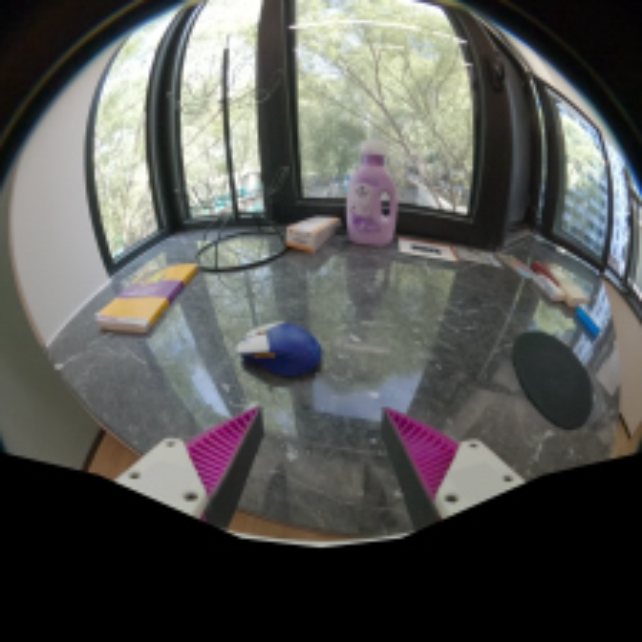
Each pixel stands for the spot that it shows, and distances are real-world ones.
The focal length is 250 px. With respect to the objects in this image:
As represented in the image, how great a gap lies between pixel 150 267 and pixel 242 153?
0.465 metres

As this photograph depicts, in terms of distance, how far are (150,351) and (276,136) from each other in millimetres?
640

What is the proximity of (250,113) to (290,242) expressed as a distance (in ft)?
1.613

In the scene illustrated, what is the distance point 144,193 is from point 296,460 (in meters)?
0.999

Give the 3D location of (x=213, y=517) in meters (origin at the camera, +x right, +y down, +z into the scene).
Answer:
(-0.038, 0.070, 0.060)

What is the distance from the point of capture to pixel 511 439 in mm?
195

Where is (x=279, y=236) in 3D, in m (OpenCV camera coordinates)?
(-0.122, -0.243, 0.695)

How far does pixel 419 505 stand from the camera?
2.81 inches

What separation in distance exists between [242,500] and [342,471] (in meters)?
0.097

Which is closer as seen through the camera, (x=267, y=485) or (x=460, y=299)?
(x=267, y=485)

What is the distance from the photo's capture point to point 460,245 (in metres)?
0.651

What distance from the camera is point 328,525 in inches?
6.10

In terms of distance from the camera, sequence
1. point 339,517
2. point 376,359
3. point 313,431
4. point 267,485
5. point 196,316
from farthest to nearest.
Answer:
point 196,316 > point 376,359 > point 313,431 > point 267,485 > point 339,517

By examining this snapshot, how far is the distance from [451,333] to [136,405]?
46.0 centimetres

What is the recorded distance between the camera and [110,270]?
1.910 ft

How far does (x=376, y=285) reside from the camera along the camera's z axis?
1.514 feet

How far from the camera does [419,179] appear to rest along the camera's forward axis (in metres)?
0.620

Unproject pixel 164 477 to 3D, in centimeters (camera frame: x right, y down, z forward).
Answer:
(-6.0, 6.0, 6.6)

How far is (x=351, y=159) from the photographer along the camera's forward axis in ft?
2.064

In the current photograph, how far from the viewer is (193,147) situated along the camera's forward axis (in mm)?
668

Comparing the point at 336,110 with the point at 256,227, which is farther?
the point at 256,227

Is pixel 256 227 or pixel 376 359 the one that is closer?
pixel 376 359

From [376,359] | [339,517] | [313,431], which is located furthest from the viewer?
[376,359]
